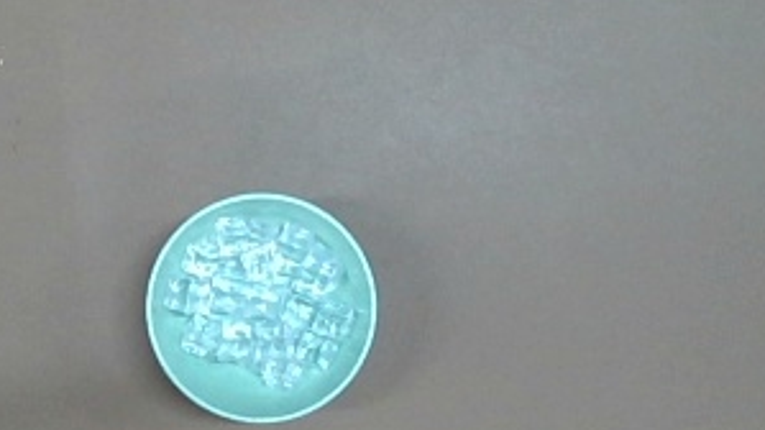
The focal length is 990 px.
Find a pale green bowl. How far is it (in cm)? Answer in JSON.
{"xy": [159, 310], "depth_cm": 58.6}
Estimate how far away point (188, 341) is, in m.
0.601
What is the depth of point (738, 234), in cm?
62.1
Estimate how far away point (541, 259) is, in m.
0.623
